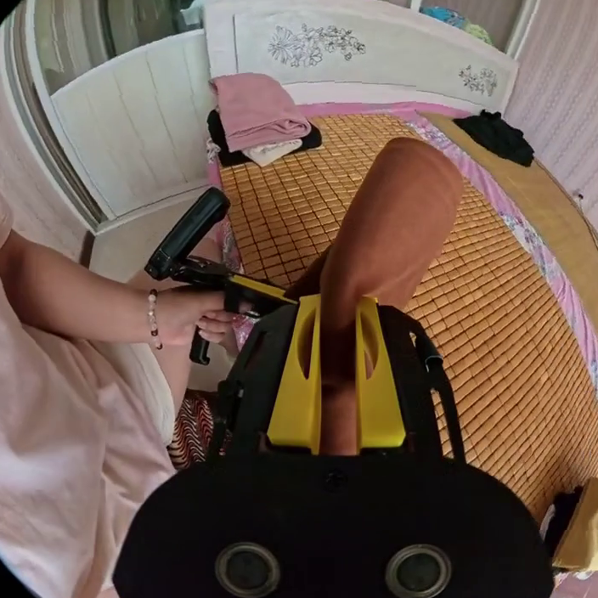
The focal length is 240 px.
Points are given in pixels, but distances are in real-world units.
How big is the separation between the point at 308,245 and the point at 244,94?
0.504m

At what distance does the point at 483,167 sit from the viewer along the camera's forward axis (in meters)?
0.722

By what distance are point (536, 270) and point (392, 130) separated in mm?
761

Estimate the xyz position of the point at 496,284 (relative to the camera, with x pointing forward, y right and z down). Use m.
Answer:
(0.480, 0.508, -0.036)

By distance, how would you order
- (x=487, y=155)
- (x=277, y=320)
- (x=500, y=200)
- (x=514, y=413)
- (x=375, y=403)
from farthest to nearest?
1. (x=487, y=155)
2. (x=500, y=200)
3. (x=514, y=413)
4. (x=277, y=320)
5. (x=375, y=403)

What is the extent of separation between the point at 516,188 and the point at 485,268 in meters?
0.630

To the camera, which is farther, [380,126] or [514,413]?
[380,126]

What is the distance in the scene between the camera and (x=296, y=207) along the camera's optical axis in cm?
56.4

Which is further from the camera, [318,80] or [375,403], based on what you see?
[318,80]

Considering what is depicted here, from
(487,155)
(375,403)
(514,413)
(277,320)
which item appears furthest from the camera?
(487,155)

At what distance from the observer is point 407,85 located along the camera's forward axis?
2.677ft

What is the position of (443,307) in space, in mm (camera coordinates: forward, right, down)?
(456, 313, 21)

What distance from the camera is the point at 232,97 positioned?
529 millimetres

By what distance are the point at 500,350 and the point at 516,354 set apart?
2.11 inches

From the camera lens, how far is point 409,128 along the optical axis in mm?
794

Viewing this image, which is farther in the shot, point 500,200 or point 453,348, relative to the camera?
point 500,200

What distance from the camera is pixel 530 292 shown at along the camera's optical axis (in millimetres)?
469

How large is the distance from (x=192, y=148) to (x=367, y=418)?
55.72 inches

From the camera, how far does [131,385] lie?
29.5cm

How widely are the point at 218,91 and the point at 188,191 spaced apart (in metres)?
0.835

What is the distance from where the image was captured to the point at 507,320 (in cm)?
43.6

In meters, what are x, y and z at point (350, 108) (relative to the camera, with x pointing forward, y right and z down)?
(0.844, 0.198, -0.851)

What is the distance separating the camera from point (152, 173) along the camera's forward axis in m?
1.090
